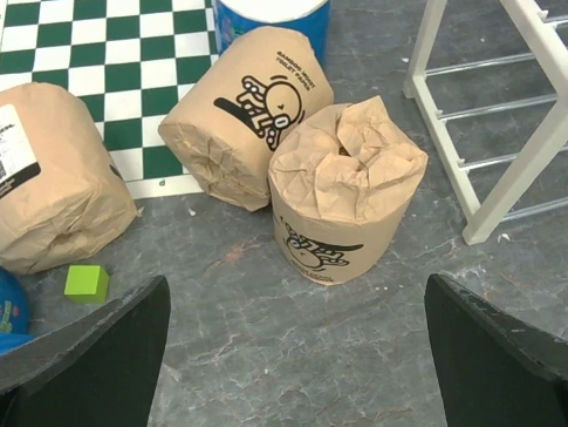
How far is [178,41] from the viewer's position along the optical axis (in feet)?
1.848

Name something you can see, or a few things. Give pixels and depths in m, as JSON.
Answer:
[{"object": "checkered chessboard mat", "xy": [91, 38], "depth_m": 0.566}]

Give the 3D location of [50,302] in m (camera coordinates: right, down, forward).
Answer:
(-0.193, 0.073, 0.425)

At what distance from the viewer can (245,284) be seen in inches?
17.02

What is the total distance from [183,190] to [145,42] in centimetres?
19.5

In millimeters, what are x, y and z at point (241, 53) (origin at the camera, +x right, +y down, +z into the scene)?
(-33, -128, 412)

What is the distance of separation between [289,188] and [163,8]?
0.355 metres

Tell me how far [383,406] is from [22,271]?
304mm

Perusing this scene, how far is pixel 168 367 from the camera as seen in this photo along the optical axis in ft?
1.311

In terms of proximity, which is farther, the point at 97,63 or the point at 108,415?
the point at 97,63

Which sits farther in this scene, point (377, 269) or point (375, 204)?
point (377, 269)

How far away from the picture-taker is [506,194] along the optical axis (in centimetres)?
37.3

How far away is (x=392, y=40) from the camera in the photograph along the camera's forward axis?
0.569 meters

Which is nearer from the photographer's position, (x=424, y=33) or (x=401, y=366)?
(x=401, y=366)

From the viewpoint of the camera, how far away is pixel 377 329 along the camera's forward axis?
0.413 meters

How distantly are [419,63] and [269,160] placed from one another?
0.645 ft

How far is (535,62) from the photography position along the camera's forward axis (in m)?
0.553

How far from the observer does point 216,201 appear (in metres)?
0.470
